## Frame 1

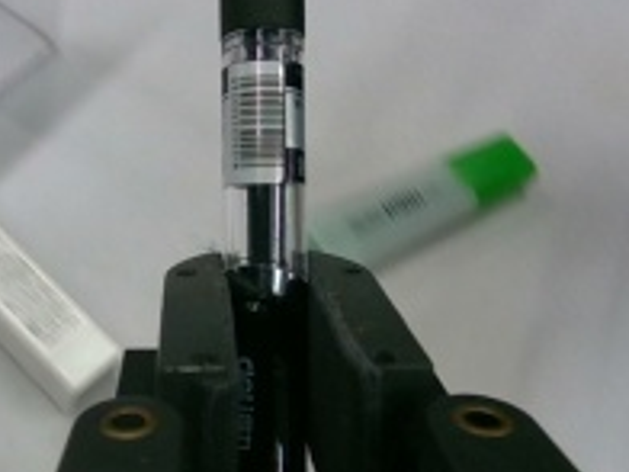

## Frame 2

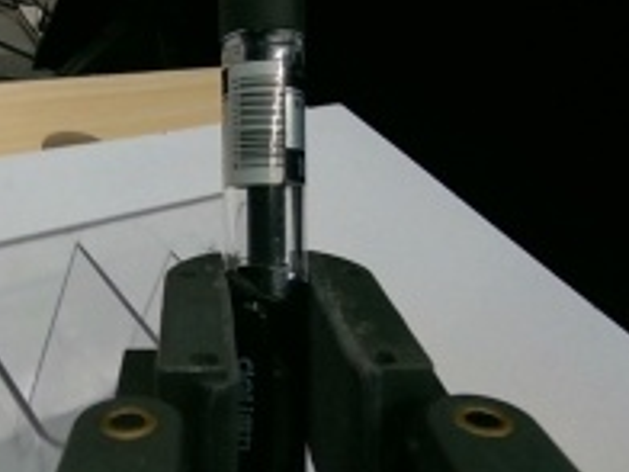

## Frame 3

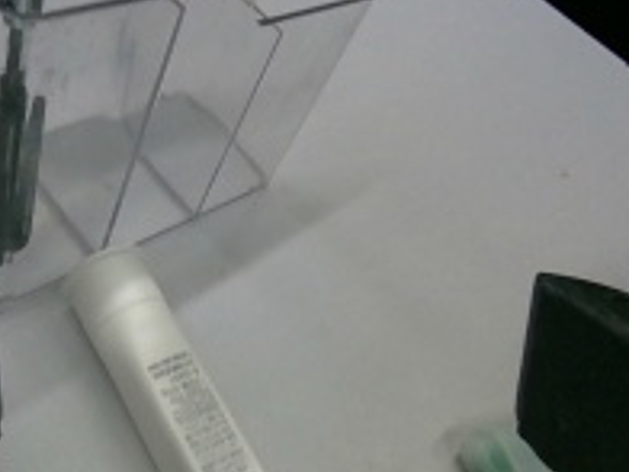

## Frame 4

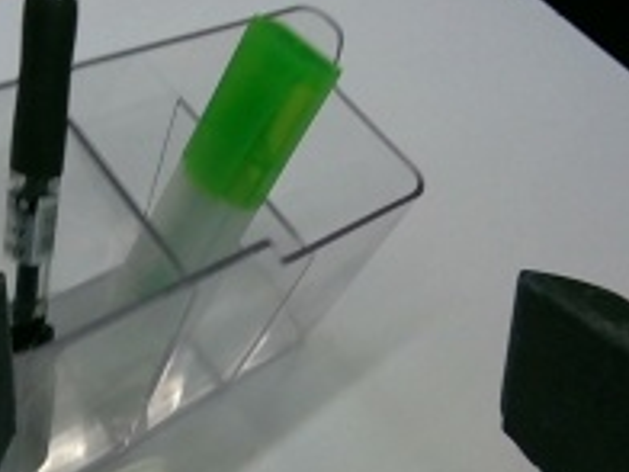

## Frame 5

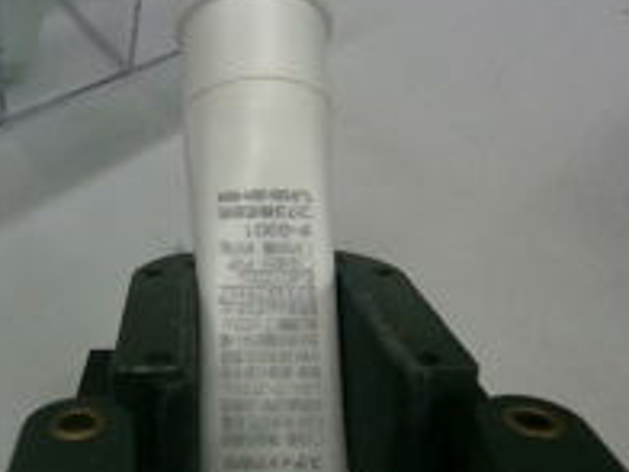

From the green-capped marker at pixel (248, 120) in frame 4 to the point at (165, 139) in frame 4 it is 4.1 centimeters.
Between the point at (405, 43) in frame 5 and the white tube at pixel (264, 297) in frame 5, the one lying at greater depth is the point at (405, 43) in frame 5.
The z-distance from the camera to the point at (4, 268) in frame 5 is 15.7 centimeters.
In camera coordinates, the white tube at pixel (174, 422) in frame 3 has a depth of 17.1 centimeters.
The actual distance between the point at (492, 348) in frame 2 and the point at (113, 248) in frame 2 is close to 27.8 centimeters.
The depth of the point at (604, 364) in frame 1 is 27.2 centimeters.
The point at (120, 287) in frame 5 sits 16.4 centimeters from the camera.
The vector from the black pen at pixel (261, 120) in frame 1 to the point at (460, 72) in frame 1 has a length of 27.1 centimeters.
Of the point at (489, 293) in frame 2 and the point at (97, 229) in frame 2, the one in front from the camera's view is the point at (97, 229) in frame 2.
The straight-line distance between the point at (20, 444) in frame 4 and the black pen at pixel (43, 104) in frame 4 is 7.2 centimeters.
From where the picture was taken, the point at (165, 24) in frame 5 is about 19.9 centimeters away.
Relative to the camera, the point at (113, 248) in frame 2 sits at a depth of 20.2 centimeters.
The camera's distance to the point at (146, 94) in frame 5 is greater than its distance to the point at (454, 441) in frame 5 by 13.4 centimeters.
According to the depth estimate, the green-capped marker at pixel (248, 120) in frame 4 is 16.1 centimeters from the camera.
